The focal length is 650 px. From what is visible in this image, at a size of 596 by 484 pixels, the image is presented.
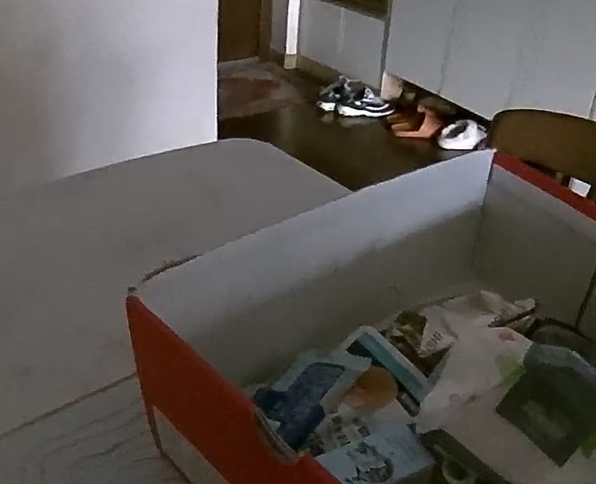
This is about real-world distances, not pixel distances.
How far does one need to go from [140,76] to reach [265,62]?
2.057 metres

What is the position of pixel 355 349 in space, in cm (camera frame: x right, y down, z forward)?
(3.3, 6.3, 37.9)

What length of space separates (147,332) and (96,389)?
127 millimetres

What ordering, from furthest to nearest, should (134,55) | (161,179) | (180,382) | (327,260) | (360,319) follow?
1. (134,55)
2. (161,179)
3. (360,319)
4. (327,260)
5. (180,382)

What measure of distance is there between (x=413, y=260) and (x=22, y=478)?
0.937ft

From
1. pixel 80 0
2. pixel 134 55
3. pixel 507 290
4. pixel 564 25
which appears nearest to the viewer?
pixel 507 290

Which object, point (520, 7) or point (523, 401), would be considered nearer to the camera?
point (523, 401)

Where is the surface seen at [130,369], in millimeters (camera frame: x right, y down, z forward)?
(-108, 78, 404)

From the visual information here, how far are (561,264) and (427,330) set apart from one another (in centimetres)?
12.8

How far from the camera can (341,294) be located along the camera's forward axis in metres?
0.400

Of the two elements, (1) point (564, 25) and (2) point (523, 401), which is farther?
(1) point (564, 25)

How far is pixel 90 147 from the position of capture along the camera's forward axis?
4.289 ft

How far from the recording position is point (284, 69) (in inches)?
125.58

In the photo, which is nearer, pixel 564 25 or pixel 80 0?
pixel 80 0

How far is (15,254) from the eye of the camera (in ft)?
1.670

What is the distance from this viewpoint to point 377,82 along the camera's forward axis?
9.082 ft

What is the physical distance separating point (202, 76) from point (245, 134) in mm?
1154

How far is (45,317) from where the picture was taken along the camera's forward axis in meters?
0.443

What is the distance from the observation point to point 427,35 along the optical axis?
8.070ft

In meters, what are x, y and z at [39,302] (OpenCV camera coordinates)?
(-0.193, 0.038, 0.459)

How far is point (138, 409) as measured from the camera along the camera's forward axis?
0.374 m

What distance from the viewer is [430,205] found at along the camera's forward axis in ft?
1.392

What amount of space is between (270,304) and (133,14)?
3.429ft
